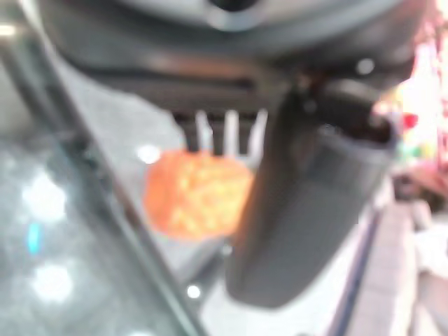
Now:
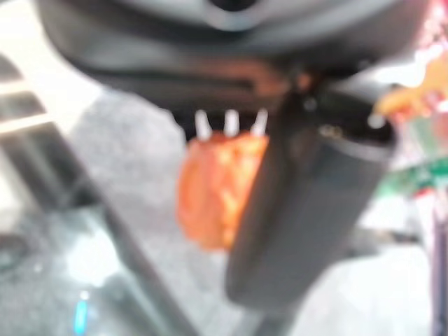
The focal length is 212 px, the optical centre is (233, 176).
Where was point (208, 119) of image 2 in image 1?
on the gripper
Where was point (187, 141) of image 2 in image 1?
on the gripper
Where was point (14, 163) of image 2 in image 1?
[24, 96]
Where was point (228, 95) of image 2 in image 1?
on the gripper
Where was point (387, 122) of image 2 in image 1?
on the gripper
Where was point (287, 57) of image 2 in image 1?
on the gripper
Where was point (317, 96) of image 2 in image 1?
on the gripper
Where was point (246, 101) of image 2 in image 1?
on the gripper
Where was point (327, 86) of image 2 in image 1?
on the gripper
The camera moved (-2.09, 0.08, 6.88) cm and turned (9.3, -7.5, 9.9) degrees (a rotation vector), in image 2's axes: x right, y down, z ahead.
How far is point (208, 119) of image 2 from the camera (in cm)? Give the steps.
In image 1: it moves with the camera, so can't triangulate
Estimated depth: about 13.5 cm
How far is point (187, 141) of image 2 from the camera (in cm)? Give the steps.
In image 1: it moves with the camera, so can't triangulate
Estimated depth: about 14.4 cm
